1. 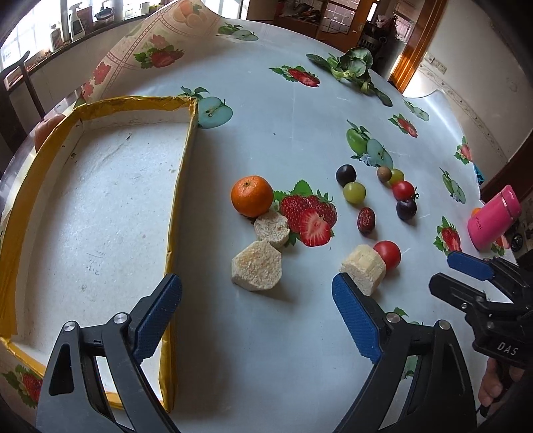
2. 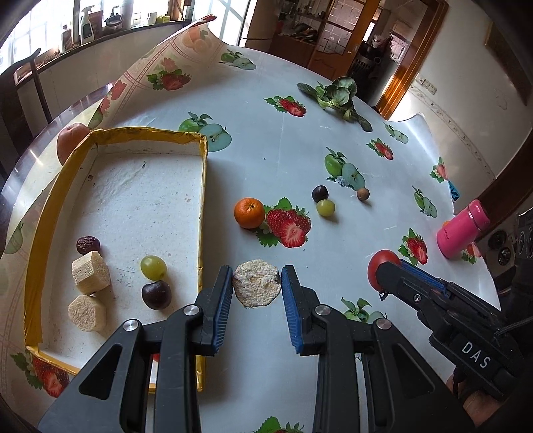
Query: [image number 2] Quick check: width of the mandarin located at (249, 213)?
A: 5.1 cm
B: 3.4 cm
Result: B
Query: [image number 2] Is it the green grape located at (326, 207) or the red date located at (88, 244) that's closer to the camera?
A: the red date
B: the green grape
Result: A
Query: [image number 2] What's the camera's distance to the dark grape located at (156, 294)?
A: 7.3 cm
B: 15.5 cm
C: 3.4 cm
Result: B
